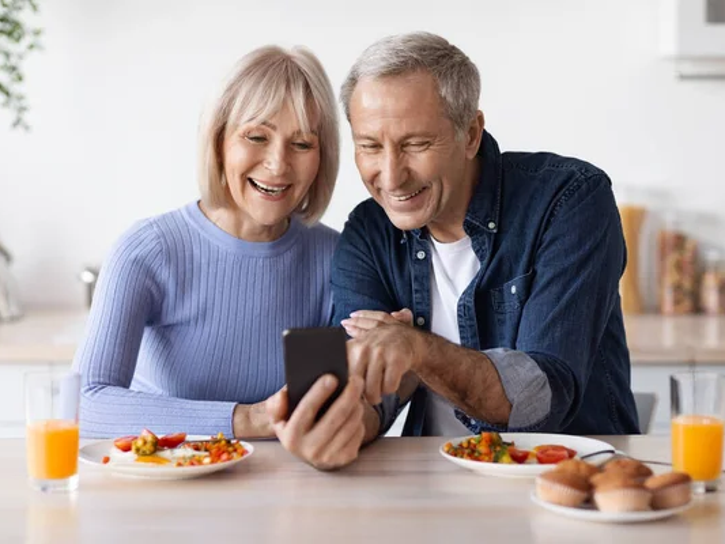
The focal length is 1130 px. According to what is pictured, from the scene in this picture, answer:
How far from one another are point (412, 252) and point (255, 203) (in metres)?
0.30

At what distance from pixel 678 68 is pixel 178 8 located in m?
1.49

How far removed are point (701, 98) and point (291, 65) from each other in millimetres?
1751

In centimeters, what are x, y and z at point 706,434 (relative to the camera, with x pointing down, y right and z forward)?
(20, 43, 141)

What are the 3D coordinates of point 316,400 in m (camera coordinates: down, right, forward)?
(0.17, -0.06, 1.49)

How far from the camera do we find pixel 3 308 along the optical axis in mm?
3175

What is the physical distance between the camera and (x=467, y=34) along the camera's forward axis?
131 inches

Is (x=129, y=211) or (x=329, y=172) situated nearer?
(x=329, y=172)

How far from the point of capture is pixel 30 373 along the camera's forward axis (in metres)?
1.43

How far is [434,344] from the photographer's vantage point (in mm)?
1683

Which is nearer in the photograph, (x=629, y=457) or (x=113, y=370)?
(x=629, y=457)

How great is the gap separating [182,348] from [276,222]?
11.5 inches

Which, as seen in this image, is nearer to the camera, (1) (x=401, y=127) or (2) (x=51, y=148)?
(1) (x=401, y=127)

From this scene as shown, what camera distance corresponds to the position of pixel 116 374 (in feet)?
6.36

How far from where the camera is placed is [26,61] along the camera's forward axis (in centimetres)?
332

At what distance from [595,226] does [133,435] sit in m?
0.84

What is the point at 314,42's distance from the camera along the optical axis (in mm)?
3332

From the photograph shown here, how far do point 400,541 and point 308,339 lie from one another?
312 millimetres

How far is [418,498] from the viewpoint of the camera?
141 centimetres

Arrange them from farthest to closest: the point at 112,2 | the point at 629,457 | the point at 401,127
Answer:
the point at 112,2
the point at 401,127
the point at 629,457

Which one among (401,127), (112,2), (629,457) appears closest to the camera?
(629,457)

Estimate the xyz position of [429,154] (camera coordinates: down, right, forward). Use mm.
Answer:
(-200, 114, 1926)

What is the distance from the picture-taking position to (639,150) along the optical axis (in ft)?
11.1
